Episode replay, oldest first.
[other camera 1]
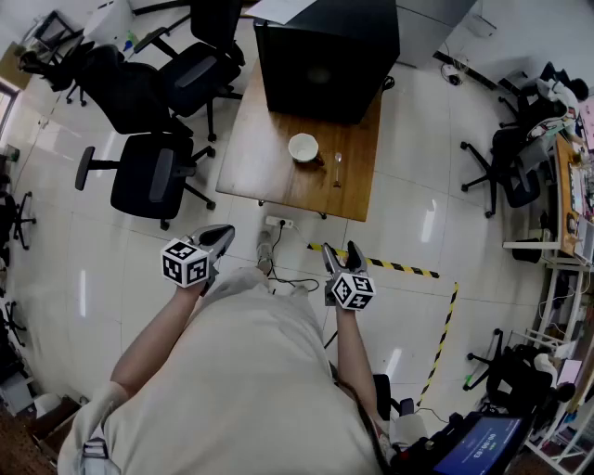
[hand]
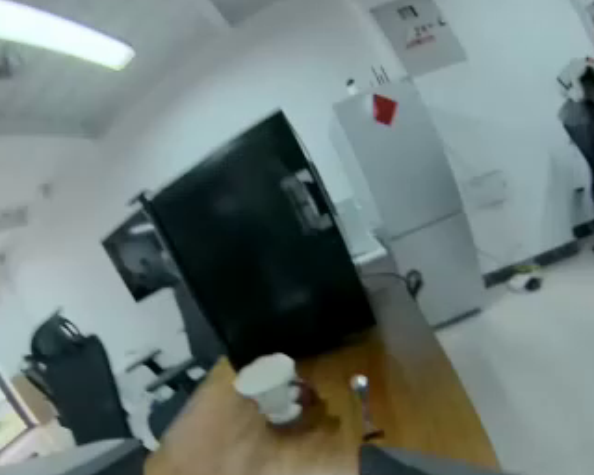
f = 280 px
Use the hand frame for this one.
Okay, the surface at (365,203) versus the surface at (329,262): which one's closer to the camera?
The surface at (329,262).

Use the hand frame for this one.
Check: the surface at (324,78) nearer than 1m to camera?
No.

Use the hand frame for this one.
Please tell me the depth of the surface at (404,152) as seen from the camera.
1.64m.

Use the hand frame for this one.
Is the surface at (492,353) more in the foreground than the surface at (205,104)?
Yes.

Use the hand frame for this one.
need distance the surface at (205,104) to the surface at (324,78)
0.99m.

